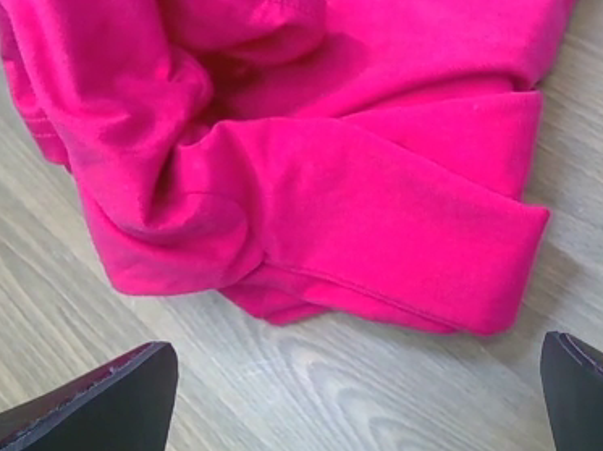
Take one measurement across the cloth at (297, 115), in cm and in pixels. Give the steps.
Actual span ≈ 21.2 cm
Opposite edges: (21, 115), (537, 115)
Span in pixels = 537 − 21 = 516 px
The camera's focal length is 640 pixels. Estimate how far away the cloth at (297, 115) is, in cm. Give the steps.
Depth = focal length × actual span ÷ span in pixels = 640 × 21.2 ÷ 516 = 26.3 cm
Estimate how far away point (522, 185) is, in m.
0.247
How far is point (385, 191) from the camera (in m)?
0.253
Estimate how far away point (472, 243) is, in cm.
23.9
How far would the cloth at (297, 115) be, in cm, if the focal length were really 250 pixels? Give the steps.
Depth = focal length × actual span ÷ span in pixels = 250 × 21.2 ÷ 516 = 10.3 cm
